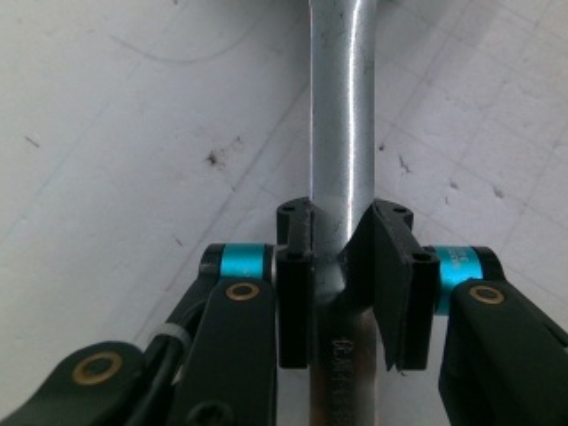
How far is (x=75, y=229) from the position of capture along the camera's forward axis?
4.64 inches

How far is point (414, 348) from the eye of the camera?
0.072m

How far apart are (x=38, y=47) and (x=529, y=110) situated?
162 millimetres

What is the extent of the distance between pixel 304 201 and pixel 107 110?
0.241 feet

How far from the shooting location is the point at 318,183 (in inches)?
3.60

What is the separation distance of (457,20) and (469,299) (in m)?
0.105

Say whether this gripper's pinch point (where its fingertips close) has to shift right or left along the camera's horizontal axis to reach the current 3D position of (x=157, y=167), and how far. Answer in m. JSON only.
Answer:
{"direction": "left", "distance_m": 0.054}

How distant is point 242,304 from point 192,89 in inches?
3.33

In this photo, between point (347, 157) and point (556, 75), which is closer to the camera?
point (347, 157)

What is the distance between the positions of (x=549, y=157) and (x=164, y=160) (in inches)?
4.75

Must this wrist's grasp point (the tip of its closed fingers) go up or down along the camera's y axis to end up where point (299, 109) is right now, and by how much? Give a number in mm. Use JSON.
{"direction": "up", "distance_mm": 40}

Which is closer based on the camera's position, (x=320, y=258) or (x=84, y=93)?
(x=320, y=258)

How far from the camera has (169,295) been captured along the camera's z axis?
4.46 inches

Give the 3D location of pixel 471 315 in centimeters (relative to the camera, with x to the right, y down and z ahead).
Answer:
(3.0, 1.6, 6.0)

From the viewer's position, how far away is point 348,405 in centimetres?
8.5

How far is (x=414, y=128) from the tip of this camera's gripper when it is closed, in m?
0.043

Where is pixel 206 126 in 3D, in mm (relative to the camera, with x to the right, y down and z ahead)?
(-24, -27, 122)

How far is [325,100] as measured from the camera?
91 millimetres

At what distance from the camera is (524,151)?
117 millimetres

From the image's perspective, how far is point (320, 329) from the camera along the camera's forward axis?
3.35 inches

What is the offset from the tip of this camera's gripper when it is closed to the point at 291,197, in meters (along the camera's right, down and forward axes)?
(-0.013, -0.012, 0.005)

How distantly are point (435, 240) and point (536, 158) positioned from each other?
4.3cm

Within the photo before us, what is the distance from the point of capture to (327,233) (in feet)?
0.290

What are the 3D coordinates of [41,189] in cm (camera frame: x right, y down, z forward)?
(-7.4, -0.7, 12.0)

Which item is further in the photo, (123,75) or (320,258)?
(123,75)
